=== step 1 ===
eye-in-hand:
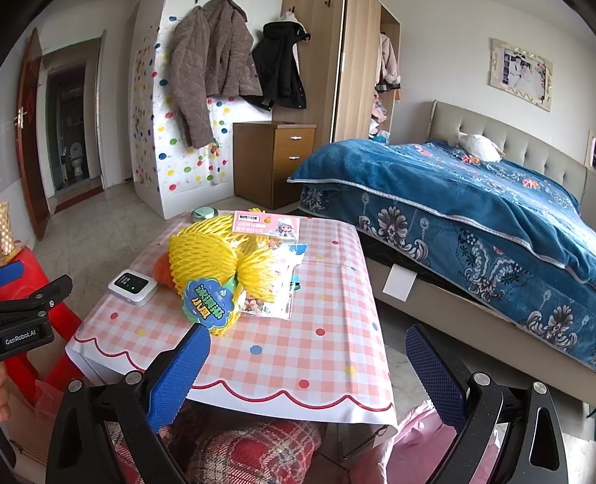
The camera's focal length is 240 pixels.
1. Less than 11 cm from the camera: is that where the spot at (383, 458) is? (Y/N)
N
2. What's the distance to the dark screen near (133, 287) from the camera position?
Around 32.2 cm
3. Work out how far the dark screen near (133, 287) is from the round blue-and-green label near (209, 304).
Around 17.9 cm
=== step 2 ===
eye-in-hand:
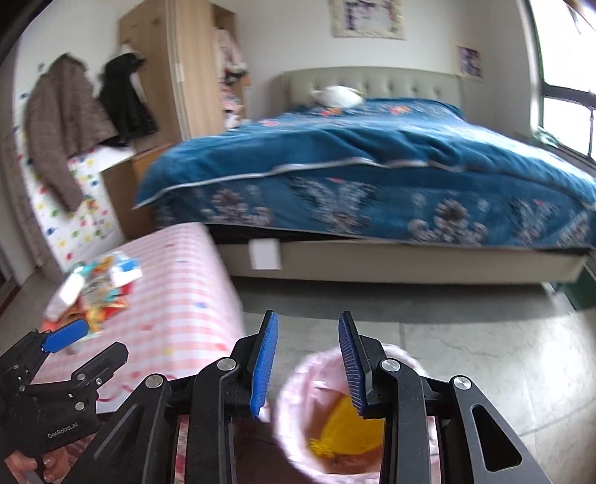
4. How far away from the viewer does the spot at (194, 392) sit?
Around 6.1 cm
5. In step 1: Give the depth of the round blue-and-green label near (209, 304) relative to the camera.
Around 25.5 cm
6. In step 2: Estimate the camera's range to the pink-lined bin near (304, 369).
Around 37.6 cm
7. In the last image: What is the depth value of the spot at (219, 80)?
Around 177.6 cm
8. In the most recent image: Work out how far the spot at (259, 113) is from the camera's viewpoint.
Around 239.9 cm
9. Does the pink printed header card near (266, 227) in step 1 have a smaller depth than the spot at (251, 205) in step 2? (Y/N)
Y
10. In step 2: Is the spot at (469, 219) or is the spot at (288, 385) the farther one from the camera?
The spot at (469, 219)
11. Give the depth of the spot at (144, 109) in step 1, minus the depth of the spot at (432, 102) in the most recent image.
-52.3 cm
